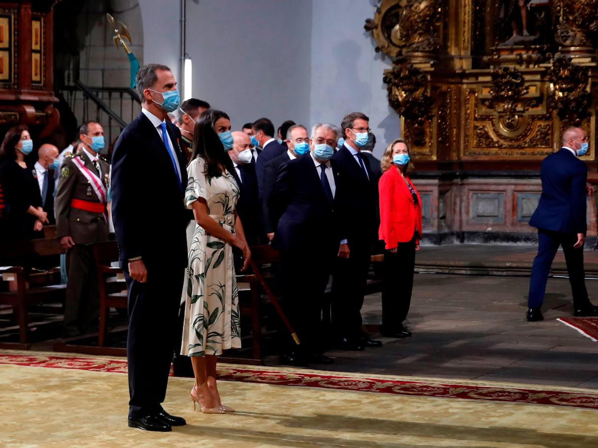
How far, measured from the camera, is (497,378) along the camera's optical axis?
1291 centimetres

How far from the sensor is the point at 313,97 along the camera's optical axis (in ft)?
116

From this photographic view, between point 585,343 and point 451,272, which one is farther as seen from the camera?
point 451,272

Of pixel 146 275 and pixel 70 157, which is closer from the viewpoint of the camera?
pixel 146 275

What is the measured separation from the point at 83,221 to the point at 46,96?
389 inches

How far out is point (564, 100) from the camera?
95.0ft

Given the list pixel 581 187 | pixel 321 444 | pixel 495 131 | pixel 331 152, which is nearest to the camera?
pixel 321 444

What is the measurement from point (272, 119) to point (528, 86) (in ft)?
16.2

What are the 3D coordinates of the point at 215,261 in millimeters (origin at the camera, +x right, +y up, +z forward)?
(-423, -187, 11055)

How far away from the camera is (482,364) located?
545 inches

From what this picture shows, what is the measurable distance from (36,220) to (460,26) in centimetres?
1211

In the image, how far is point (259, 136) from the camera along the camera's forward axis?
2183 cm

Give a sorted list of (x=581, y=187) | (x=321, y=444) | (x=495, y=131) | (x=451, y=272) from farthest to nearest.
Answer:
1. (x=495, y=131)
2. (x=451, y=272)
3. (x=581, y=187)
4. (x=321, y=444)

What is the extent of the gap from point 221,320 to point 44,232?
781cm

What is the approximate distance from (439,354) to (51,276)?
4.95 metres

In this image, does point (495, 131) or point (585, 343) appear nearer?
point (585, 343)

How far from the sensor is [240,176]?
18.2 meters

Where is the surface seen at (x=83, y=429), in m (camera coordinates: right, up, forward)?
(-1.00, -0.96, 10.18)

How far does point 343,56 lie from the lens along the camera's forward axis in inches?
1362

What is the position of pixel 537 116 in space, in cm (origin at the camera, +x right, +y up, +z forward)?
(329, 148, 3025)

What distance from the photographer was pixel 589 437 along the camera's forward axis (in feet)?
32.5

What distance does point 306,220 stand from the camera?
45.9 ft

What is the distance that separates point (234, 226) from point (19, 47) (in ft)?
47.6
